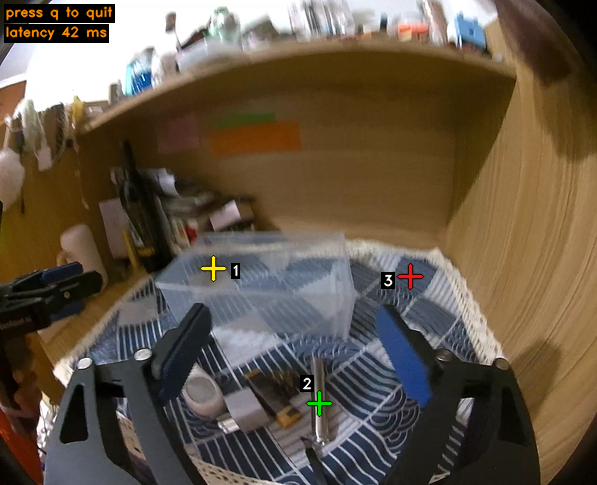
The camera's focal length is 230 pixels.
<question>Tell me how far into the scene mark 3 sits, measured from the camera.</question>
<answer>I'd say 35.6 cm.</answer>
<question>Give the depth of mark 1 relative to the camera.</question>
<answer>I'd say 43.4 cm.</answer>
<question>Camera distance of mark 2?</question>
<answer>Roughly 19.0 cm from the viewpoint.</answer>
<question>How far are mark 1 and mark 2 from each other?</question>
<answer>roughly 32.6 cm</answer>
